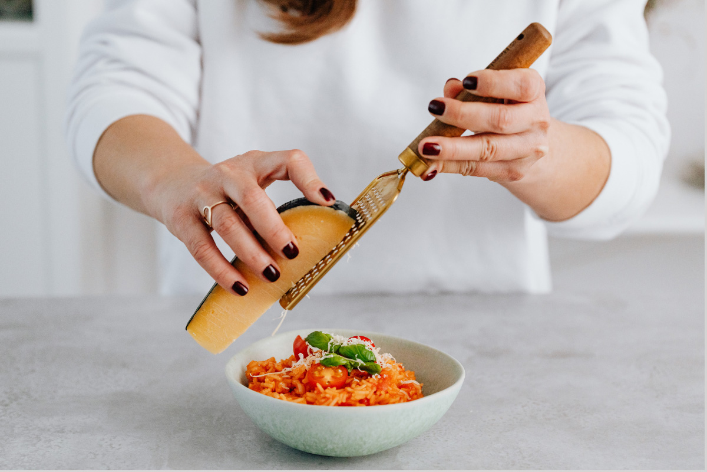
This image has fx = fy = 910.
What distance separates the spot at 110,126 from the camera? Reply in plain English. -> Depth: 1018 millimetres.
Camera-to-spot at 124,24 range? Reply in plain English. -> About 1117 millimetres.
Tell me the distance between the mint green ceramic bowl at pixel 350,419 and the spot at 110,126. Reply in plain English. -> My estimate is 521 millimetres.
